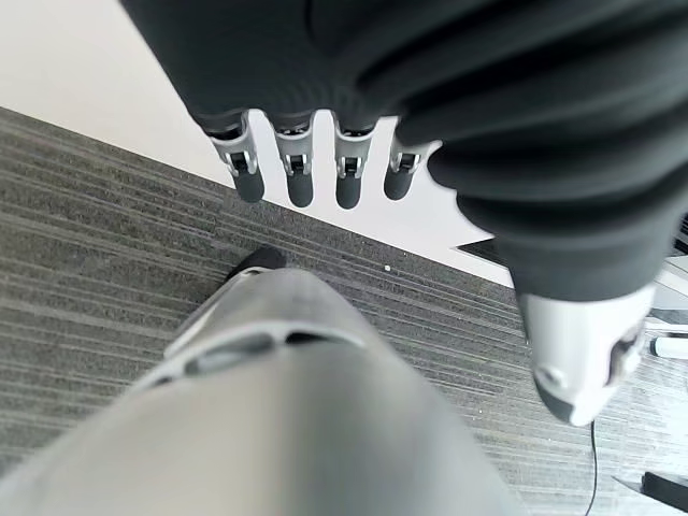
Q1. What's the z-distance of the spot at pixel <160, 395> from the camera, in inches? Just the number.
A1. 4.5

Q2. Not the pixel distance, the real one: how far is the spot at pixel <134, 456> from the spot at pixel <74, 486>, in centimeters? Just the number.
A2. 1.9

